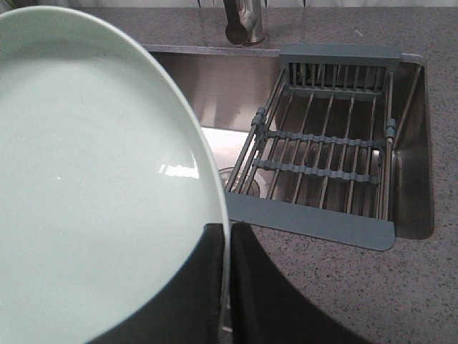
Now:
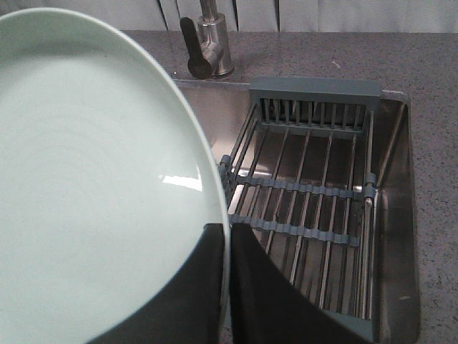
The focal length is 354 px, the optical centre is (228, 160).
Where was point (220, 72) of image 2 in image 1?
[253, 40]
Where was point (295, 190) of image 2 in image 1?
[321, 141]
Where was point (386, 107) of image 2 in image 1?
[404, 70]
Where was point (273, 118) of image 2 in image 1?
[300, 83]
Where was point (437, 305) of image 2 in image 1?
[449, 210]
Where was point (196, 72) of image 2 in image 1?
[232, 38]
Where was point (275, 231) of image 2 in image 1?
[304, 173]
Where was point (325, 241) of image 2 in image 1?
[348, 180]
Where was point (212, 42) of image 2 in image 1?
[247, 11]
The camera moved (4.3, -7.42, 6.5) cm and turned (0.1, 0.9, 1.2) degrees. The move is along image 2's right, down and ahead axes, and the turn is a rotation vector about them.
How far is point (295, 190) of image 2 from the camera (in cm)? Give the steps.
In image 1: (321, 141)
Lens distortion: small
Corrected for the turn = (321, 141) rotated by (-0.1, -0.9, -1.2) degrees = (315, 140)
Disparity in y = 140 - 190 = -50 px
Pixels from centre = 140 - 160 = -20 px
Depth = (focal length · move down - pixels from centre · move ahead) / disparity = (354 · (-7.42) - (-20) · 6.5) / (-50) = (-2626.68 - (-130)) / (-50) = -2496.68 / (-50) = 49.9 cm
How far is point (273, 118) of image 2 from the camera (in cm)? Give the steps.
In image 1: (300, 83)
Lens distortion: small
Corrected for the turn = (300, 83) rotated by (-0.1, -0.9, -1.2) degrees = (293, 82)
Disparity in y = 82 - 118 = -36 px
Pixels from centre = 82 - 160 = -78 px
Depth = (focal length · move down - pixels from centre · move ahead) / disparity = (354 · (-7.42) - (-78) · 6.5) / (-36) = (-2626.68 - (-507)) / (-36) = -2119.68 / (-36) = 58.9 cm
